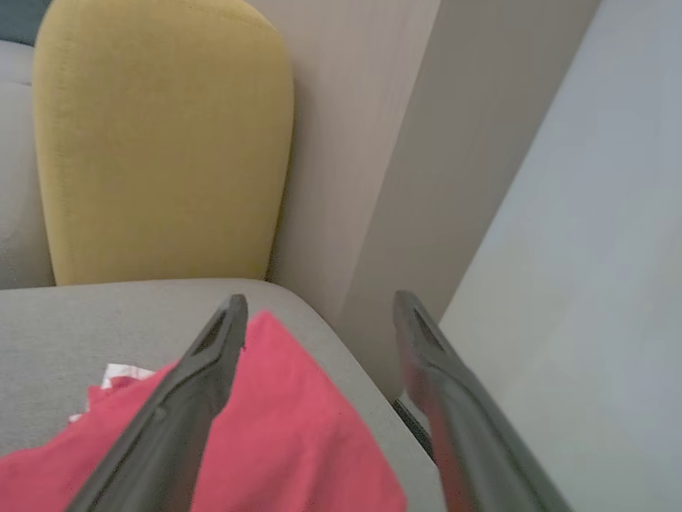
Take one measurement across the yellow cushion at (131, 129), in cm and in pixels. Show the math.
Actual size ≈ 29.5 cm
Edge pixels: (35, 133), (291, 125)
Apparent size = √((291 − 35)² + (133 − 125)²) = 256 px
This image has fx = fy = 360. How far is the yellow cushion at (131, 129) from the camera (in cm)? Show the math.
Distance = focal length × actual size / apparent size = 360 × 29.5 / 256 = 41.5 cm
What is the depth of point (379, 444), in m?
0.30
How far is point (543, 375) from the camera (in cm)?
49.6
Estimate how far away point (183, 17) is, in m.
0.37
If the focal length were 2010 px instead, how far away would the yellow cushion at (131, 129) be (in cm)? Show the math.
Distance = focal length × actual size / apparent size = 2010 × 29.5 / 256 = 231.6 cm
